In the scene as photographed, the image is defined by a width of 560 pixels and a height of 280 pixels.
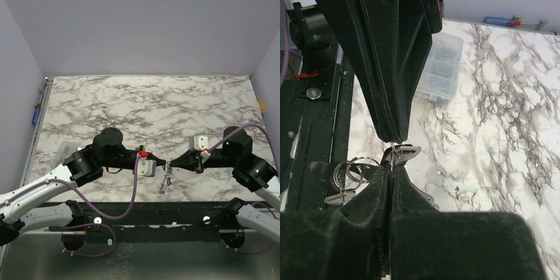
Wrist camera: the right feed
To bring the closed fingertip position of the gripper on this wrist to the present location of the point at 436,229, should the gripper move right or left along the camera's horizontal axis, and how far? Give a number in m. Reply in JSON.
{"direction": "right", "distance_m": 0.019}

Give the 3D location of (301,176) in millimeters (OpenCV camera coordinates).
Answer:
(-207, 65, 385)

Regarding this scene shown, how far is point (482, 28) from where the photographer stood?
2.304 feet

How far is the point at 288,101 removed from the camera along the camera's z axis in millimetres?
445

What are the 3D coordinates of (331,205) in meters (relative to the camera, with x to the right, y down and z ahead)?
(-0.151, 0.111, 0.380)

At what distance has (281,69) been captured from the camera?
477mm

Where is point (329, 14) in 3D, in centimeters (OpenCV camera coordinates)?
(-4.4, -6.1, 10.8)

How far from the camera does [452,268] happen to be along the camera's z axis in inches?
1.11

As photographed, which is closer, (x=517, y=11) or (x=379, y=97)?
(x=379, y=97)

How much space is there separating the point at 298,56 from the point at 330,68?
8.1 centimetres

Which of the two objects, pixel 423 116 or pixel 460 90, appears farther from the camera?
pixel 460 90

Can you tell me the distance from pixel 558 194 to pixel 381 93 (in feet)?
1.61

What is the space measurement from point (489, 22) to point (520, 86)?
0.914 feet

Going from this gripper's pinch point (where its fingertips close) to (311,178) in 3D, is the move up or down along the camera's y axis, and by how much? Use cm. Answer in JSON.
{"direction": "down", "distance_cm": 4.8}

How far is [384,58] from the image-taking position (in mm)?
113

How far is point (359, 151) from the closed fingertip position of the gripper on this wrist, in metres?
0.30

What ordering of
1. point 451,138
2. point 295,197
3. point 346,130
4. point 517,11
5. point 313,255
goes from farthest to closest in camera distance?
1. point 517,11
2. point 451,138
3. point 346,130
4. point 295,197
5. point 313,255

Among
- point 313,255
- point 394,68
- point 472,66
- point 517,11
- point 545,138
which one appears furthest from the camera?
point 517,11

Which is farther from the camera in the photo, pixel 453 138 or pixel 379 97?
pixel 453 138

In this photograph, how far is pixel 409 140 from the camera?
1.531 feet

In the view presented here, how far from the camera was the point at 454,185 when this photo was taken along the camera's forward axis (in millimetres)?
442

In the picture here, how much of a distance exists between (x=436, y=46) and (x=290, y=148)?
1.354 feet

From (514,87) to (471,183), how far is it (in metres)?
0.31

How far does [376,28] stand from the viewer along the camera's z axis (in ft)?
0.35

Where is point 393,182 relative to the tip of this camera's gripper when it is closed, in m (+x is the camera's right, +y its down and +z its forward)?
(0.004, 0.000, -0.039)

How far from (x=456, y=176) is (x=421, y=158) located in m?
0.08

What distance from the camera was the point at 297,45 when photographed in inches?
16.18
